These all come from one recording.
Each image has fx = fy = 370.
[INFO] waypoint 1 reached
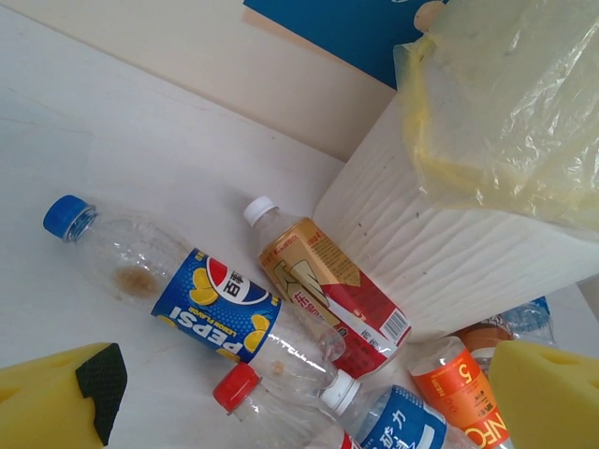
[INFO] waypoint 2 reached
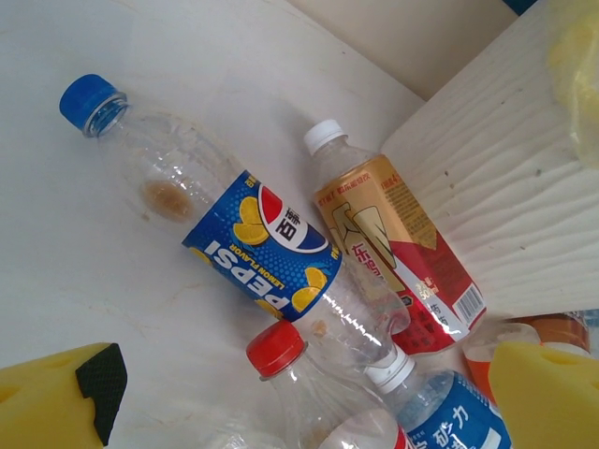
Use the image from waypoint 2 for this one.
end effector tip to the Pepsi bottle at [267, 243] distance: 0.105 m.
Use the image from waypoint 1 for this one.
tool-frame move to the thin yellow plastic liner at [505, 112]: 0.119 m to the right, then 0.038 m up, then 0.154 m forward.
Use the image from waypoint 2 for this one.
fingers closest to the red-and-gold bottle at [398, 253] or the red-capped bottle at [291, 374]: The red-capped bottle.
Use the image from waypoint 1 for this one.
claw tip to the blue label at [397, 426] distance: 0.216 m.
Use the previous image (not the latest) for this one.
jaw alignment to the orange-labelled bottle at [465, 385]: 0.142 m to the right, then 0.195 m down.
